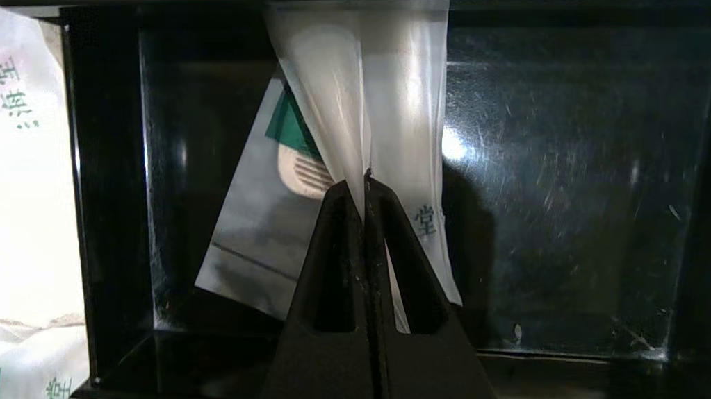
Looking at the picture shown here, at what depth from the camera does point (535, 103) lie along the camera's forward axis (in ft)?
0.52

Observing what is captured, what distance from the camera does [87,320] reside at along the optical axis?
0.445 feet

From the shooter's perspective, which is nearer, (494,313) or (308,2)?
(308,2)

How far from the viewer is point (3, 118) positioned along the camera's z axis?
0.509 ft

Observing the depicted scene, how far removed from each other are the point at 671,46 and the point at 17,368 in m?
0.26

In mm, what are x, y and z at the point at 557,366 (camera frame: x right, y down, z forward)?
(72, 60, 165)

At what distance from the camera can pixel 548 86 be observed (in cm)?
15.6

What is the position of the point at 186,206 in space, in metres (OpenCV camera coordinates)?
(-0.064, 0.003, 0.167)

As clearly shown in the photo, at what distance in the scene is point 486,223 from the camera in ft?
0.54

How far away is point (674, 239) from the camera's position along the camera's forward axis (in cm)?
16.3

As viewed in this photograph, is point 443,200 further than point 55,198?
No

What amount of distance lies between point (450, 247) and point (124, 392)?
120 mm

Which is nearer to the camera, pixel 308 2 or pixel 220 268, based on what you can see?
pixel 308 2

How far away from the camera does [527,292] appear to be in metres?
0.17

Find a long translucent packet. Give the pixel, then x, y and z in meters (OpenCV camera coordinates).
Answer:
(377,85), at (0.006, -0.035, 0.142)

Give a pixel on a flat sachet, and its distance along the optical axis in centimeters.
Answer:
(254, 238), 16.5 centimeters

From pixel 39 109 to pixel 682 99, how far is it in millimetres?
219

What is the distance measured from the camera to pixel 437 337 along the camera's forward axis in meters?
0.08

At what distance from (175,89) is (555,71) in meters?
0.13
